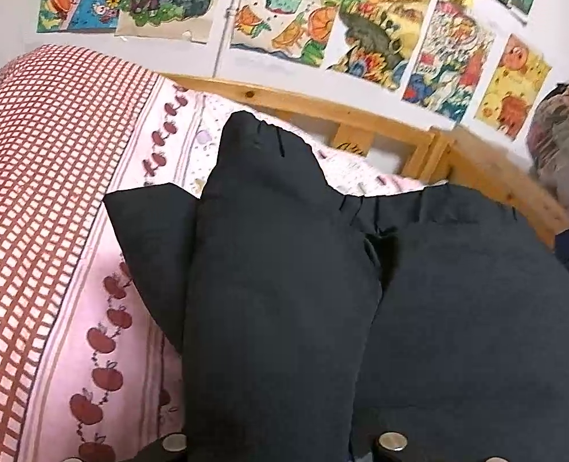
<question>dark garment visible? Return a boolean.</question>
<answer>true</answer>
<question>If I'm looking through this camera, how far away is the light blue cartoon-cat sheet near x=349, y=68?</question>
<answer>not in frame</answer>
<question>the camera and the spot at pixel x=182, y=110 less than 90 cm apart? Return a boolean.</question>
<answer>true</answer>
